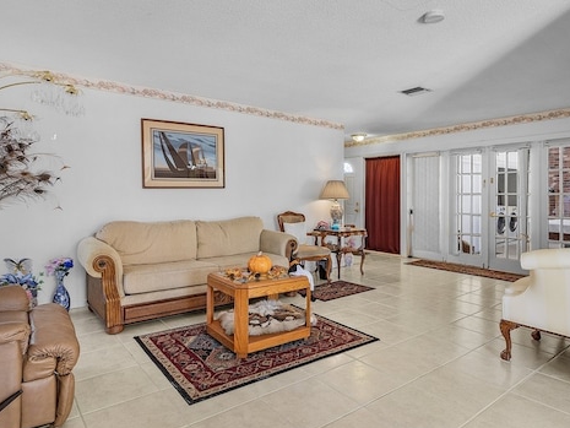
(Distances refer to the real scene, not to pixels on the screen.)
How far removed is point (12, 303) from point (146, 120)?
2.55m

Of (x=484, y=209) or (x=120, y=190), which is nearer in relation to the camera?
(x=120, y=190)

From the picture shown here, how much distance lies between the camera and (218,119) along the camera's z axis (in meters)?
4.91

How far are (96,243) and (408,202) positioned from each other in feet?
18.4

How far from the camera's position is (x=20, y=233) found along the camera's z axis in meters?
3.66

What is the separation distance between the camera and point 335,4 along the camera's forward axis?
244 centimetres

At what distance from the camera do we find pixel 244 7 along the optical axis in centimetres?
249

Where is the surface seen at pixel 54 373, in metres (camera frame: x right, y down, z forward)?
(-1.17, 0.81, 1.94)

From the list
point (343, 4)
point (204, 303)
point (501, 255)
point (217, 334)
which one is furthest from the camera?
point (501, 255)

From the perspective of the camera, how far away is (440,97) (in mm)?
4658

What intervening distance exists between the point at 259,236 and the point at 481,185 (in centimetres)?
389

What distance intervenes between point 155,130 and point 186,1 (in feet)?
7.25

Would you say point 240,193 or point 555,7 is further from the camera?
point 240,193

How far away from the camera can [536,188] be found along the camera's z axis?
5.54 meters

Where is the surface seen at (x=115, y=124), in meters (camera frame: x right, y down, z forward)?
(-1.88, -1.00, 4.15)

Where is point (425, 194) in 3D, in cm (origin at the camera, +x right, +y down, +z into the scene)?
(265, -37, 699)

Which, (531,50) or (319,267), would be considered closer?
(531,50)

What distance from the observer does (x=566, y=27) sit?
2.75 m

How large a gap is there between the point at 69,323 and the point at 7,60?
2787mm

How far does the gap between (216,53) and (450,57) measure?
2.11 metres

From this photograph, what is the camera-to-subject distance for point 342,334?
3259 millimetres

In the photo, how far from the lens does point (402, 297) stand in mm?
4427

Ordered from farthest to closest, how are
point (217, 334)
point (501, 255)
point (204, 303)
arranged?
point (501, 255) → point (204, 303) → point (217, 334)
